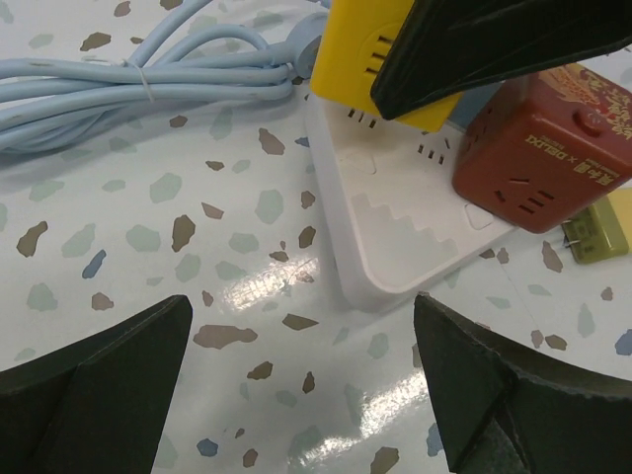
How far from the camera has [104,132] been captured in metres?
0.216

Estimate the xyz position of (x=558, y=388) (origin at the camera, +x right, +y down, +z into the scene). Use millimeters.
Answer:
(40, 25, 64)

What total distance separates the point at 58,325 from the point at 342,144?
0.538ft

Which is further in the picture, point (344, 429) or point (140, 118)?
point (140, 118)

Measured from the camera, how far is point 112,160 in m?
0.212

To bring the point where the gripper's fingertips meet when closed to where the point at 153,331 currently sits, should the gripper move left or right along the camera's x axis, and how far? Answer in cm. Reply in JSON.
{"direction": "left", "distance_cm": 4.2}

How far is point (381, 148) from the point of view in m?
0.196

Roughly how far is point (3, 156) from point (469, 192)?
9.61 inches

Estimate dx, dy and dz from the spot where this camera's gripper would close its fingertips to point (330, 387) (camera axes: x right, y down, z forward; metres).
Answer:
(0.012, 0.051, 0.049)

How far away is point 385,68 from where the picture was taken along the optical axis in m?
0.130

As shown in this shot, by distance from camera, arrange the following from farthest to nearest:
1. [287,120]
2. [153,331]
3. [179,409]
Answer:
[287,120], [179,409], [153,331]

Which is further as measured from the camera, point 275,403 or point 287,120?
point 287,120

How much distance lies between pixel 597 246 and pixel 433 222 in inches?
4.60

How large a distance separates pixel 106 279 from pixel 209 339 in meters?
0.061

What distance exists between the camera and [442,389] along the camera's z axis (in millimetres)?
114

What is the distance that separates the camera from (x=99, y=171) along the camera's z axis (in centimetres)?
20.9

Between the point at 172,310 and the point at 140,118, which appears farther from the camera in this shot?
the point at 140,118

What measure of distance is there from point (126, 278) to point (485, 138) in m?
0.187

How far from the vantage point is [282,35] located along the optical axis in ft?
0.838

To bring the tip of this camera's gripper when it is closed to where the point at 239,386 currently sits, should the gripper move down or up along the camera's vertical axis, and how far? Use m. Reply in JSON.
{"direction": "down", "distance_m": 0.048}

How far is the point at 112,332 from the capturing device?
0.103m

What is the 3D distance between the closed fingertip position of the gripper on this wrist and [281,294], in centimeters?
6.0

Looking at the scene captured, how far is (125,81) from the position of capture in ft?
0.609

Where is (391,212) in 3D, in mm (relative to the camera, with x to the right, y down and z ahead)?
(33, -13, 183)

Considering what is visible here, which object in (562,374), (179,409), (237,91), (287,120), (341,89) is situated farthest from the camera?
(287,120)

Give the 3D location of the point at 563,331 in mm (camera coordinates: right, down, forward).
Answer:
(144, 54, 227)

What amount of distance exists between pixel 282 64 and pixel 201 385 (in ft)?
0.598
